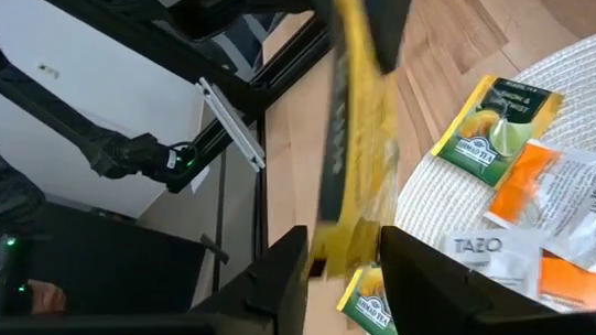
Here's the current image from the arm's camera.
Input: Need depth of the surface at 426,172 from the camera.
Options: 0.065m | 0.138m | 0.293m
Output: 0.293m
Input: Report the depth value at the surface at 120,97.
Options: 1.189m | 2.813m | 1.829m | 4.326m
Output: 2.813m
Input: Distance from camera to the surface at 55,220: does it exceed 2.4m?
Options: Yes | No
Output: No
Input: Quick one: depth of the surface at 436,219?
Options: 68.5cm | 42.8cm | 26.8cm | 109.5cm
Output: 26.8cm
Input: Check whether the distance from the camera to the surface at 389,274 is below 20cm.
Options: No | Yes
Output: Yes
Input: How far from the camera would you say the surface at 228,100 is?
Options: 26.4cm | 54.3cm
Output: 54.3cm
